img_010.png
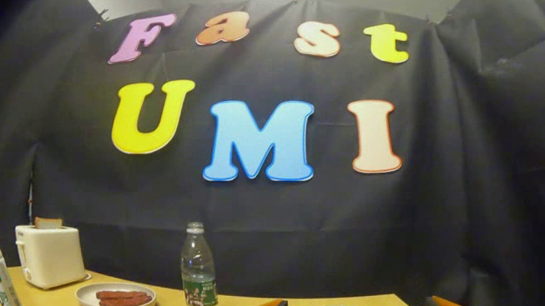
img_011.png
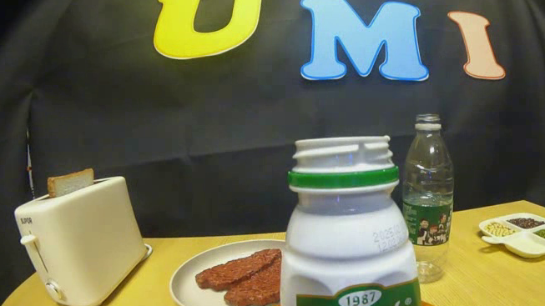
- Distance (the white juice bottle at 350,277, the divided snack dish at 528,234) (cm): 41.9
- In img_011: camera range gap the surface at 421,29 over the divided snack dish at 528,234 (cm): 34.0
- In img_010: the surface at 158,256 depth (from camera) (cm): 75.2
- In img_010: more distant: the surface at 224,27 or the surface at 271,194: surface at 224,27
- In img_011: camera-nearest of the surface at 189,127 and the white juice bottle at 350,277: white juice bottle at 350,277
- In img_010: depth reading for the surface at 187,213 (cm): 79.0
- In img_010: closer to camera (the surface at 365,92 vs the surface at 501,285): surface at 501,285
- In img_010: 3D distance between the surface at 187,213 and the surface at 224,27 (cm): 82.5
